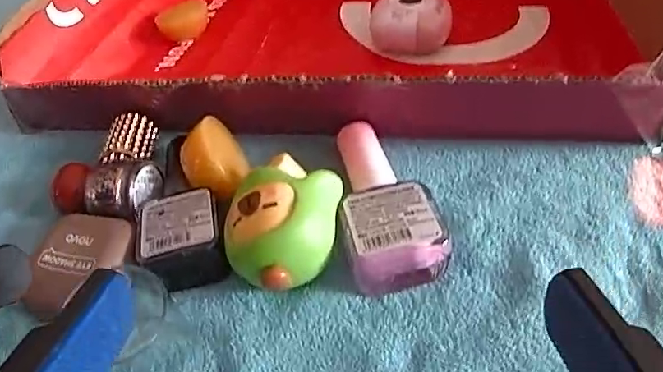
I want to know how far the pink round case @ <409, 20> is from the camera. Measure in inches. That's 10 inches.
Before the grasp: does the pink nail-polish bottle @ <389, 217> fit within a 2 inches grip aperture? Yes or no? Yes
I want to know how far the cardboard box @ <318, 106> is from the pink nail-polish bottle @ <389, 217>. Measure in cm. Somewhere around 7 centimeters.
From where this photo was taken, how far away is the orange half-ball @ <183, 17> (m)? The camera is 0.32 meters from the orange half-ball @ <183, 17>.
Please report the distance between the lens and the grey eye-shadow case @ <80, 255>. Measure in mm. It's 172 millimeters away.
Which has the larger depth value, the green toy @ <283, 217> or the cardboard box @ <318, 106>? That's the cardboard box.
